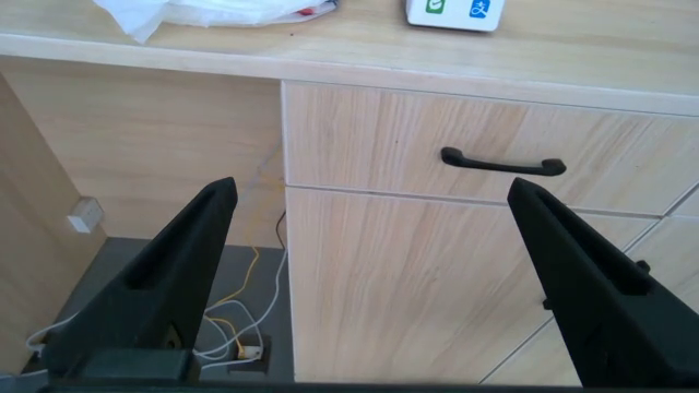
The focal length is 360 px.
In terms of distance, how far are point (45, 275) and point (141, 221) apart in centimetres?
30.5

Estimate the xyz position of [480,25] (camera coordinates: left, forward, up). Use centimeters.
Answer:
(-13.1, 37.3, 18.1)

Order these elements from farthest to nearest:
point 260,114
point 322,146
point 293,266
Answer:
point 260,114 > point 293,266 > point 322,146

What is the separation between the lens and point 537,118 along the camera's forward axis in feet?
1.093

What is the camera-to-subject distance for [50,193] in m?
1.046

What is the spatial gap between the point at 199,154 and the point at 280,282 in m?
0.496

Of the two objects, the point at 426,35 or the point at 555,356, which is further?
the point at 555,356

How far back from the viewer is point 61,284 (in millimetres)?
1125

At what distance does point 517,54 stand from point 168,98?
0.831m

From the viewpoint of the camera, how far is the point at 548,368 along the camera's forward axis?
2.563 ft

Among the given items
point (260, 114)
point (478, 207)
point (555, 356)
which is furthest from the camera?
point (260, 114)

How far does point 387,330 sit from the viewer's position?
0.672m

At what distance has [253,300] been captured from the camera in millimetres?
1208

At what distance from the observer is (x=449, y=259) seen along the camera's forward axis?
19.60 inches

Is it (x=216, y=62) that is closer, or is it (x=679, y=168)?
(x=216, y=62)

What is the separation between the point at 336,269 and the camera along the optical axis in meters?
0.529

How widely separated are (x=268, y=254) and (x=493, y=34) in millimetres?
1091

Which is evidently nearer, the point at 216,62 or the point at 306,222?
the point at 216,62

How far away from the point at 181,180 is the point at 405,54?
3.176 feet

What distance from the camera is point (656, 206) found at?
41.2 cm

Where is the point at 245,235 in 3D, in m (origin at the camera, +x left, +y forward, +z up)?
(0.375, 1.302, -0.113)

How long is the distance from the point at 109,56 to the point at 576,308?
14.17 inches

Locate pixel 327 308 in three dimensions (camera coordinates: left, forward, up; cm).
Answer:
(4.1, 62.0, -17.7)
